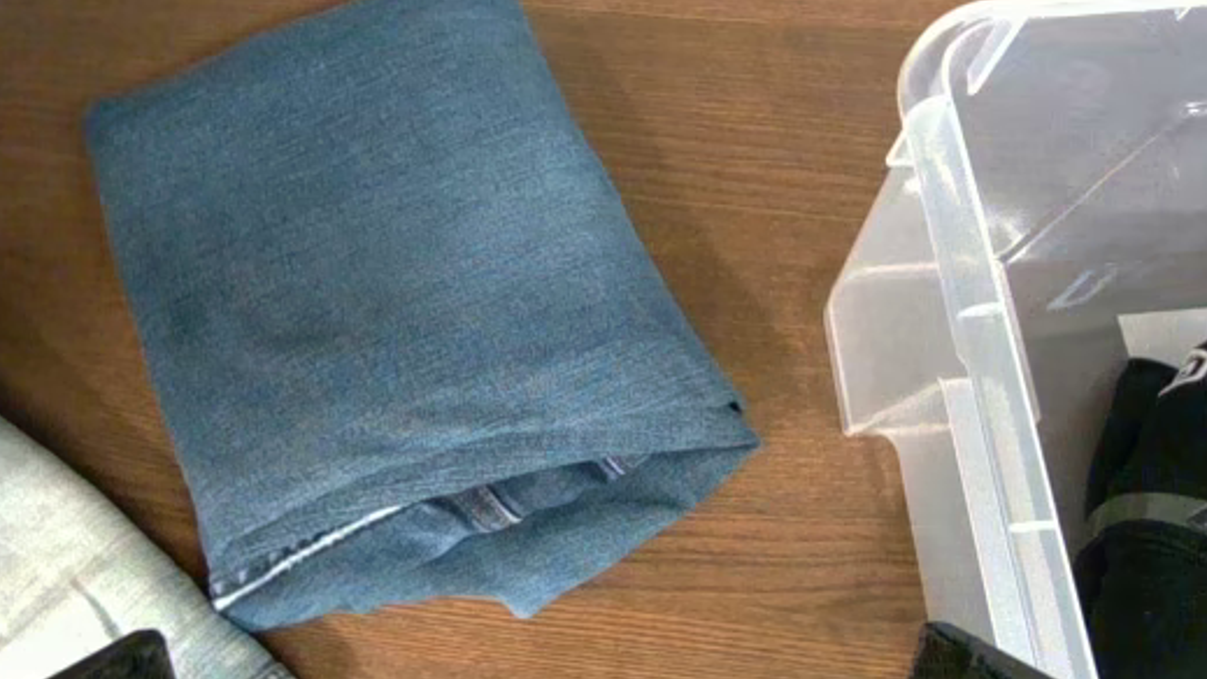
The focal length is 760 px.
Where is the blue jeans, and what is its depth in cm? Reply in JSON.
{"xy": [450, 408], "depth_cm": 25.2}
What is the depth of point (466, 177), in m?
0.289
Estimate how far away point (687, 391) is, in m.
0.264
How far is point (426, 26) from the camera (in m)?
0.309
